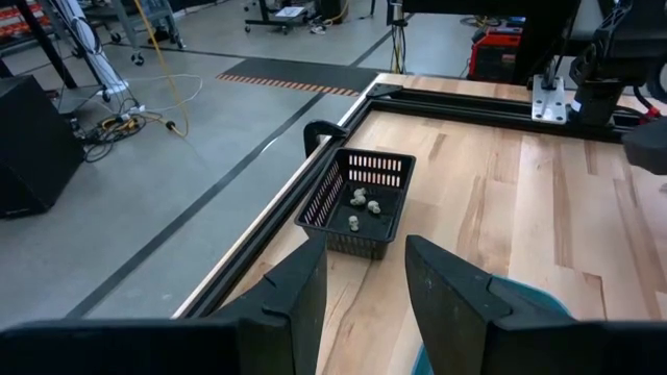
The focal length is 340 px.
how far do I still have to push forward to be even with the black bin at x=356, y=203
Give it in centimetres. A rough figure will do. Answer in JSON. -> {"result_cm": 32}
